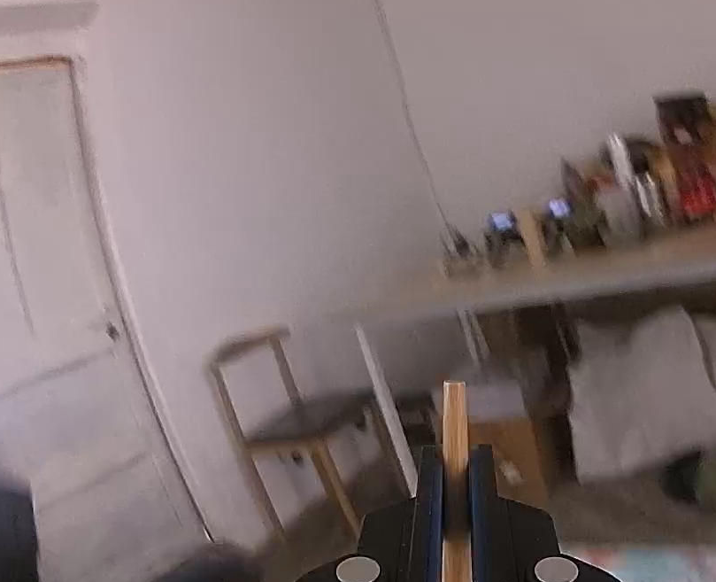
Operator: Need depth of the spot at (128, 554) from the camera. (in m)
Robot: 1.709 m.
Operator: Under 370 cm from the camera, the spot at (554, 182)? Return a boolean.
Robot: True
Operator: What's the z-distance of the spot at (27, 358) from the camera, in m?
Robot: 1.622 m.
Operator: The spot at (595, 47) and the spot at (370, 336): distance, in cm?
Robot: 159.6 cm.
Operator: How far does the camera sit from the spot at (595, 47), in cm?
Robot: 204.6 cm.
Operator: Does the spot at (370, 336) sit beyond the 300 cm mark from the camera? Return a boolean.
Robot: False
